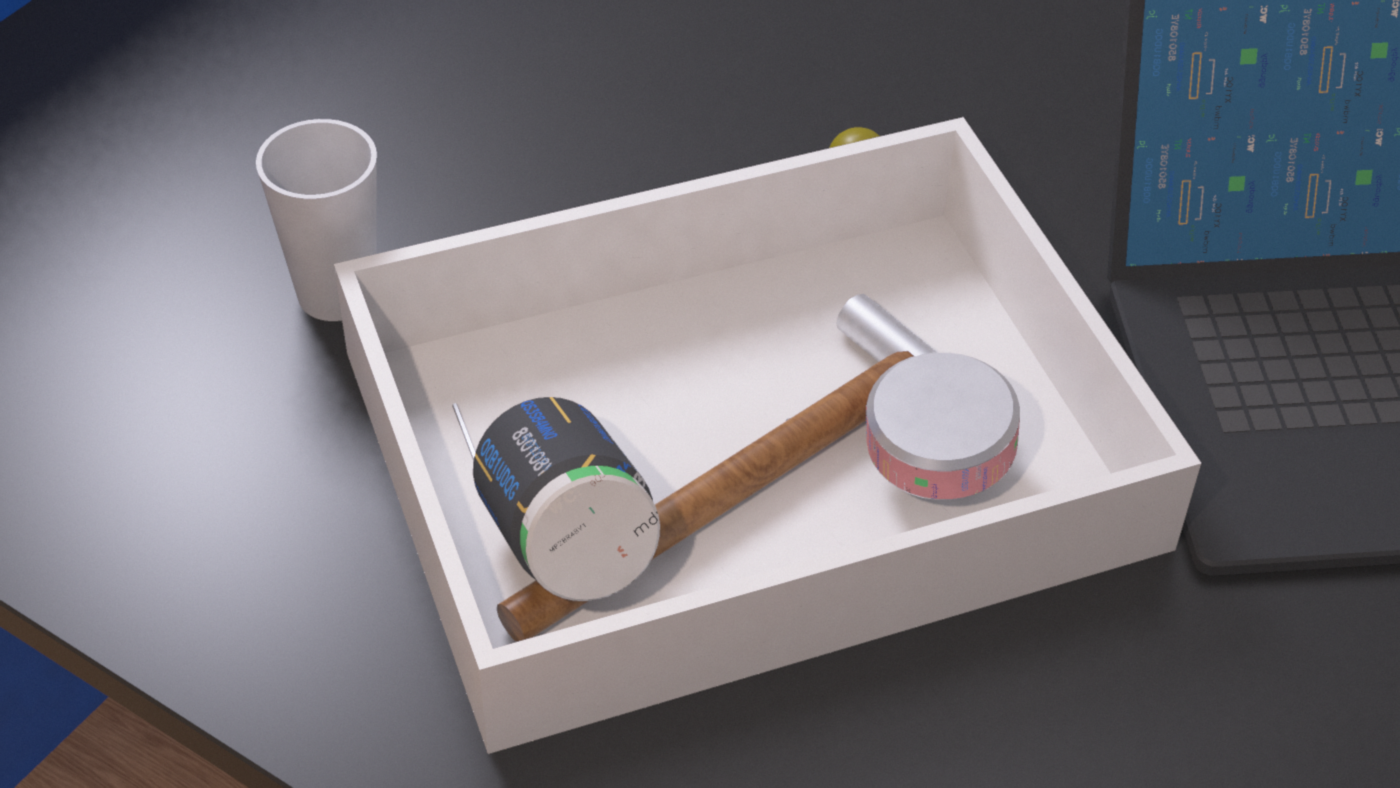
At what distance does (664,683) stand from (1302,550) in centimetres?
36.5

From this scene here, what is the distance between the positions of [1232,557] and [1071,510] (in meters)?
0.113

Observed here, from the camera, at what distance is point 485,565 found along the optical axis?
1.165 m

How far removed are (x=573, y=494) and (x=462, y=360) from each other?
0.741 feet

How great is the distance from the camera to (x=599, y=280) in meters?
1.293

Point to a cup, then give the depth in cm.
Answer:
(321, 217), 121.8 cm

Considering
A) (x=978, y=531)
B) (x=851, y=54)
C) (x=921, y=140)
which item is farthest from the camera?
(x=851, y=54)

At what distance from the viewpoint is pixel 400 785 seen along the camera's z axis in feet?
3.521

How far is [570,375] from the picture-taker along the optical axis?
1.262 m

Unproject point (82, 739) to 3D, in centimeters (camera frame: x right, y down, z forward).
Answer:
(-56.8, 31.8, 194.3)

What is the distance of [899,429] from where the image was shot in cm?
116.5

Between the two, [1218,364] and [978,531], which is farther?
[1218,364]

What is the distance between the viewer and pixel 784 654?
1.119 metres

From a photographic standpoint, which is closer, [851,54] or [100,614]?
[100,614]

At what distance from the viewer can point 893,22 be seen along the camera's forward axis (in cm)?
150.2

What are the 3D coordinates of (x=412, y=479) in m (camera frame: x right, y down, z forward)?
(-0.151, 0.045, 1.112)

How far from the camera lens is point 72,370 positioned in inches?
49.67

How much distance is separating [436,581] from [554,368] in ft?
0.638
